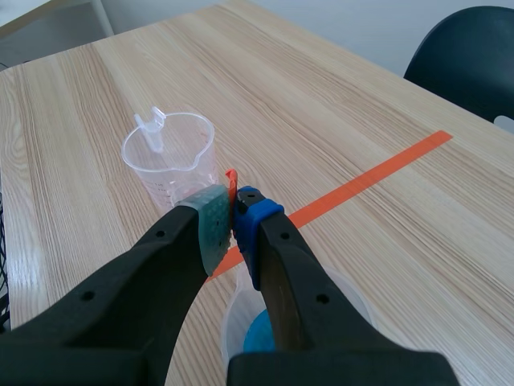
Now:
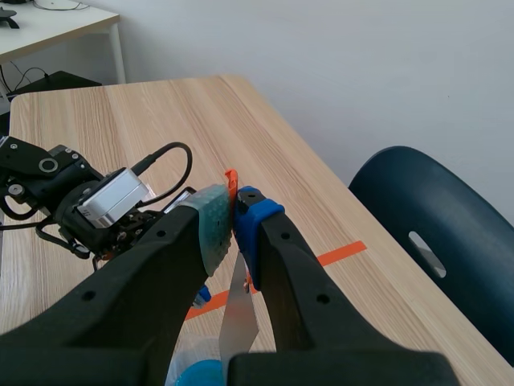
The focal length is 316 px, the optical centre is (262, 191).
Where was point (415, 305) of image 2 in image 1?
out of view
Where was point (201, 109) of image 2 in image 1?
[205, 39]
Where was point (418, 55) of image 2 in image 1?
out of view
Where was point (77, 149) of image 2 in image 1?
[73, 108]
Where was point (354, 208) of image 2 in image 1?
[421, 97]
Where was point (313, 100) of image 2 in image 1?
[331, 12]
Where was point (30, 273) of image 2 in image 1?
[39, 244]
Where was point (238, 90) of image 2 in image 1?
[242, 12]
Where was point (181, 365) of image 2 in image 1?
[245, 318]
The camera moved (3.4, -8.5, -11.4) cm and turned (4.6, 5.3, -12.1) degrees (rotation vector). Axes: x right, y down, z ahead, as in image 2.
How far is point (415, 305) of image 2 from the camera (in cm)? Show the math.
Match in image 1: out of view, so can't triangulate
Estimated depth: about 47.1 cm
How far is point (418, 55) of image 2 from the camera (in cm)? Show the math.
Match in image 1: out of view, so can't triangulate
Estimated depth: about 79.2 cm
